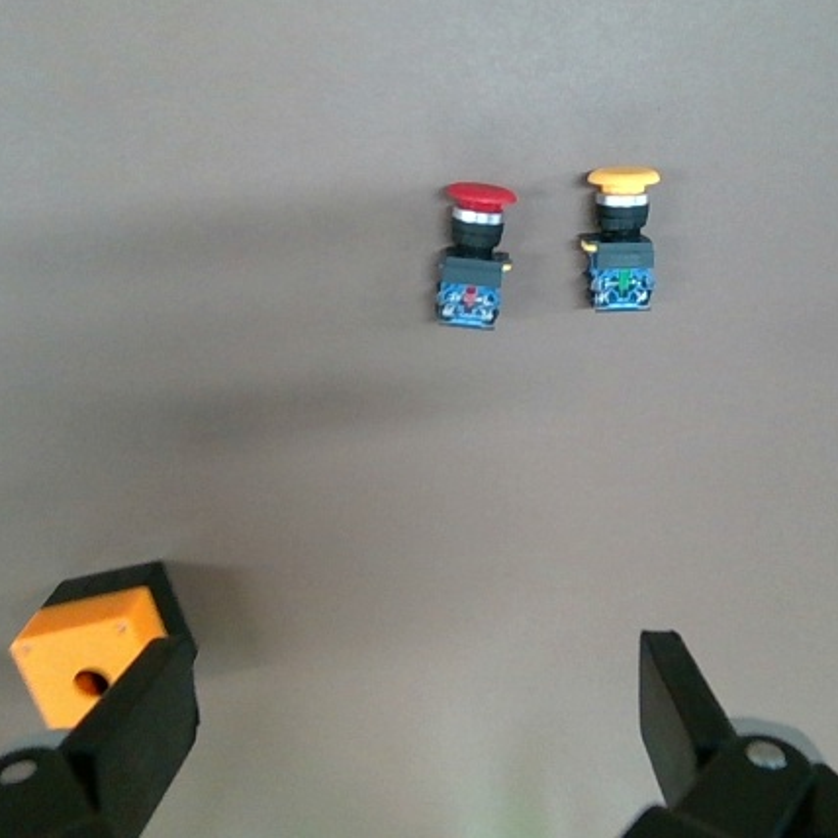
In the gripper's frame, the red-capped button at pixel (476,196) sits relative to its pointing line, up or down, at 124 millimeters up.
Measured from the fingertips, the yellow button at pixel (615,181) is 306 millimeters away.
To reach the red-capped button at pixel (476,196), the hand has to go right.
The red-capped button at pixel (476,196) lies at roughly 407 millimeters from the camera.
